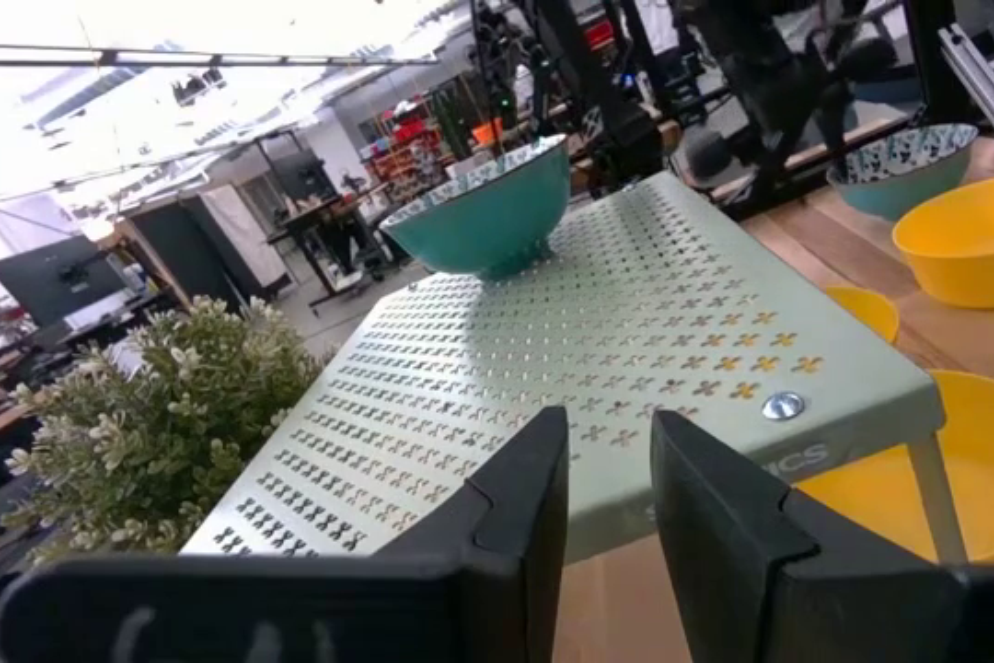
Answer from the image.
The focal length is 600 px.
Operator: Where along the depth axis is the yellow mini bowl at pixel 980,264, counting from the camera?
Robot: 349 millimetres
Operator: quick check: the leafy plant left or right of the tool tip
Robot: Left
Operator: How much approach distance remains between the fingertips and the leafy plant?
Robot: 176 millimetres
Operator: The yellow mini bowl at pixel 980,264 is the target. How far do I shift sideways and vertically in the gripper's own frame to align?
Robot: Right by 233 millimetres, down by 23 millimetres
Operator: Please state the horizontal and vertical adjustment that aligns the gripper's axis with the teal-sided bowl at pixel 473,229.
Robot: Left by 60 millimetres, up by 2 millimetres
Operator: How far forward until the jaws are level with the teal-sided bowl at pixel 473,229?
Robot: 217 millimetres
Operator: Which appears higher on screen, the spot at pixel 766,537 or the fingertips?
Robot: The fingertips
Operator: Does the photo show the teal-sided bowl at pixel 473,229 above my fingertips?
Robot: Yes
